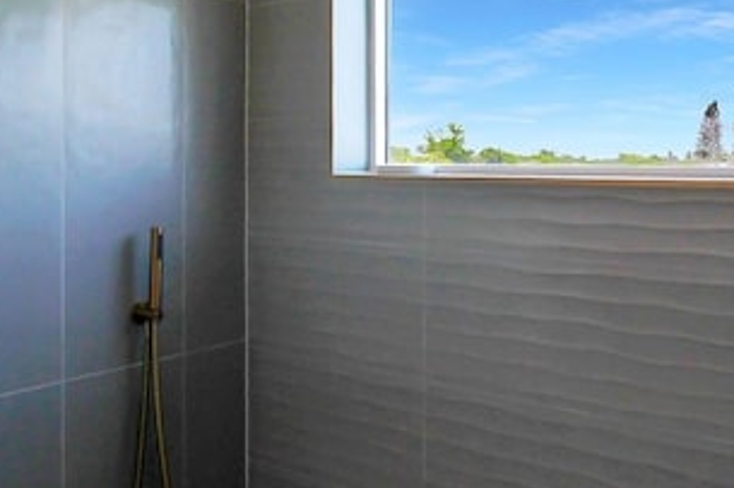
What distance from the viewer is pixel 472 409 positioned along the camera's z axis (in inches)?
67.8

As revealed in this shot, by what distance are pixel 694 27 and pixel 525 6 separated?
40cm

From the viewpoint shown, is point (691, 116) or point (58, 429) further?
point (58, 429)

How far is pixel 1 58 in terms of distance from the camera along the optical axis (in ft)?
5.28

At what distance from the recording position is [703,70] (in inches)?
58.7

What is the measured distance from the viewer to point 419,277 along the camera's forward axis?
1.79 meters

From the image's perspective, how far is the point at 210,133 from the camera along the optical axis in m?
2.03

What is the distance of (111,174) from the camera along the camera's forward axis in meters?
1.83

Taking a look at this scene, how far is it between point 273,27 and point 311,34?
0.14 m

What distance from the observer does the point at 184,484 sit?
2.06m

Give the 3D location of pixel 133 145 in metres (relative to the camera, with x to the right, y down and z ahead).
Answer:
(-0.54, -0.24, 1.86)

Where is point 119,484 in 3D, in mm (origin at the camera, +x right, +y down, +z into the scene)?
(-554, 537, 1921)

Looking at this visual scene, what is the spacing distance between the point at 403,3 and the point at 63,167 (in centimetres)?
90

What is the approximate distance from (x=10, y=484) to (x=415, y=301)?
0.90 meters

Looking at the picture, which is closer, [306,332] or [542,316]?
[542,316]

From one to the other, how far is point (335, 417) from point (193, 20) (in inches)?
41.1

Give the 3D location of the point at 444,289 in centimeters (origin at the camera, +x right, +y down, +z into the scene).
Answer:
(18, 10, 174)

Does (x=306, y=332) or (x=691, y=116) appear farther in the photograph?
(x=306, y=332)

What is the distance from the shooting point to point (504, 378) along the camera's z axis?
166 cm

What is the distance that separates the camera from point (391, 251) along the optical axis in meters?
1.83

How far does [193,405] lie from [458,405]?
707mm
